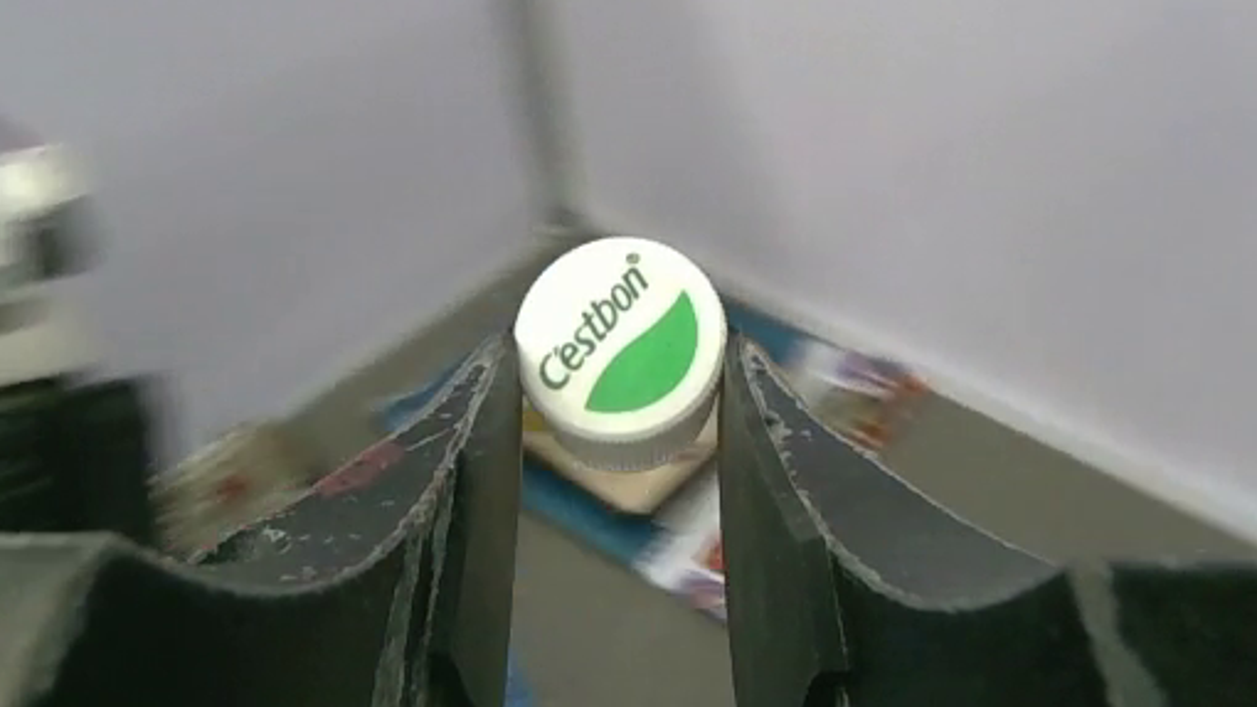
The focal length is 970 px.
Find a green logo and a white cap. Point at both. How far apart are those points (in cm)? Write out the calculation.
Green logo: pixel (654, 363), depth: about 13.4 cm
White cap: pixel (619, 326), depth: about 13.8 cm
Difference across the image: about 0.7 cm
Depth difference = 13.8 - 13.4 = 0.4 cm
Total distance = sqrt(difference across the image^2 + depth difference^2) = sqrt(0.7^2 + 0.4^2) = 0.8 cm
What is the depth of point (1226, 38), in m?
0.60
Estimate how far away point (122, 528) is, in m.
0.28
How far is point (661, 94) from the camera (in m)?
0.98
